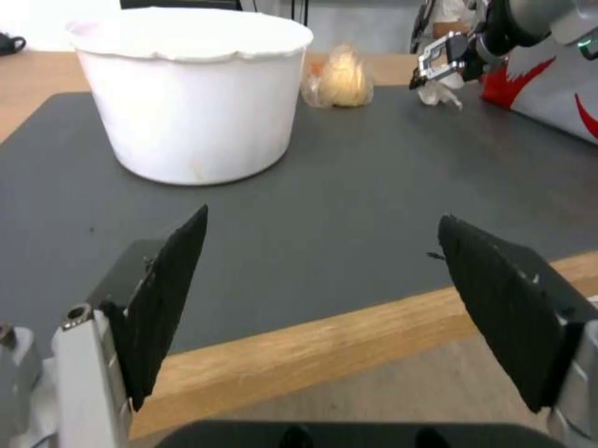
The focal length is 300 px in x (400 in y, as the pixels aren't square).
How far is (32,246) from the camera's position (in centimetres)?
20.4

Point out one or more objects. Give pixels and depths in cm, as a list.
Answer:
- dark mat [349, 181]: 30.0 cm

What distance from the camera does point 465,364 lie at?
1062 millimetres

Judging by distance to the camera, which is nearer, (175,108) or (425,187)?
(175,108)

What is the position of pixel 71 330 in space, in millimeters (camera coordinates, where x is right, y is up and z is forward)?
(-54, -19, 72)

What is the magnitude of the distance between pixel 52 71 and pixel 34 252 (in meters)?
0.446

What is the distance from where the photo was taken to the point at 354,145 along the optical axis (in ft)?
1.181

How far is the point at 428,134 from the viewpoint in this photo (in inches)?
15.91

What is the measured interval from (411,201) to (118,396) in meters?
0.260

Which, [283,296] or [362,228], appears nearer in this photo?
[283,296]

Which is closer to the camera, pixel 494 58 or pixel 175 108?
pixel 175 108

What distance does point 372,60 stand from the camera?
2.453 ft

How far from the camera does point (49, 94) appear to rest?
0.428 meters

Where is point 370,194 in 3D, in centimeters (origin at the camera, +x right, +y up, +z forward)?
(6.9, 2.2, 28.5)

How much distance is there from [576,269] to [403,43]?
11.355 ft

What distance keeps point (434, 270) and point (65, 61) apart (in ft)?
2.250

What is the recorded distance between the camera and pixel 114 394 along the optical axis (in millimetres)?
70

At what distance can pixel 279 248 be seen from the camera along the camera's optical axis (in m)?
0.224
